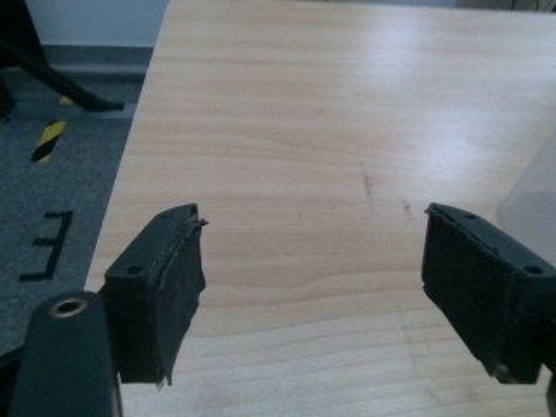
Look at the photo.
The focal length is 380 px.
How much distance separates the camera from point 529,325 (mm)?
Point 529,325 has a depth from the camera of 72 mm.
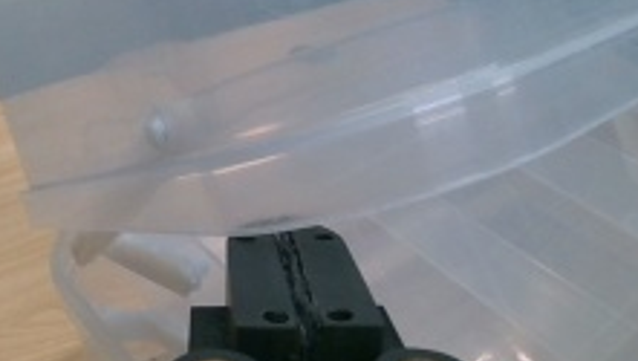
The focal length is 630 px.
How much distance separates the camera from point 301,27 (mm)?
Point 301,27 has a depth from the camera of 121 mm.
